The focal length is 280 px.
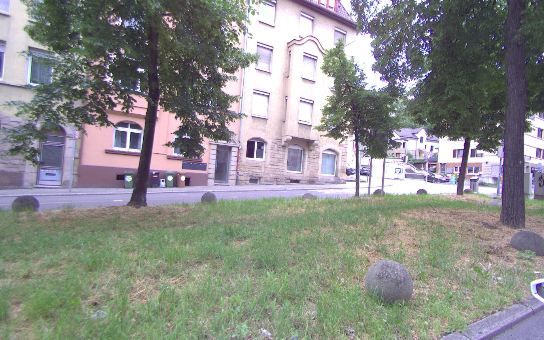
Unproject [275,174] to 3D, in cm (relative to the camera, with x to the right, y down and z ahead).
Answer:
(12, 20, 2063)

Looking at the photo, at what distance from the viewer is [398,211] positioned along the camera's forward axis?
25.3 feet

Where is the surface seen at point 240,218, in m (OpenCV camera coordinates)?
(-0.74, 0.98, 6.18)

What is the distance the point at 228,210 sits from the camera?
23.8ft

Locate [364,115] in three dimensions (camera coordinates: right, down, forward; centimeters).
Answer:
(324, -194, 1000)

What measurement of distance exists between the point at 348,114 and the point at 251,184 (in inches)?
377

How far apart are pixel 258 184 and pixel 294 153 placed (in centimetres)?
441

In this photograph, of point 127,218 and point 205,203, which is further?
point 205,203

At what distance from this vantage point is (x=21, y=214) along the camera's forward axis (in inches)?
241

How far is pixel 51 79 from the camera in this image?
5409 mm

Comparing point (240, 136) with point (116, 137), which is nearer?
point (116, 137)

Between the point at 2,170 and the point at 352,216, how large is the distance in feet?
52.9

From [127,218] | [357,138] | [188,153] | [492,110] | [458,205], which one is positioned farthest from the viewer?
[492,110]

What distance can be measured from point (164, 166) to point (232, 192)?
488 centimetres

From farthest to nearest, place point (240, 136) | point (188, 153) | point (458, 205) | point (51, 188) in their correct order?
1. point (240, 136)
2. point (51, 188)
3. point (458, 205)
4. point (188, 153)

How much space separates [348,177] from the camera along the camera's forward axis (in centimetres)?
2925

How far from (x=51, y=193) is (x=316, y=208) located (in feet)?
38.6

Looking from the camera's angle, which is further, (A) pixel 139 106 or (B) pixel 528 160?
(B) pixel 528 160

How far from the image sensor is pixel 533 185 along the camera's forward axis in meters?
14.1

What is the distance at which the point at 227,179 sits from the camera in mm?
18968

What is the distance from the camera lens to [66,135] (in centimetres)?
1440

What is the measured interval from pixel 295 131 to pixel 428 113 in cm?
1286

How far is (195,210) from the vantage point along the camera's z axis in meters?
7.07
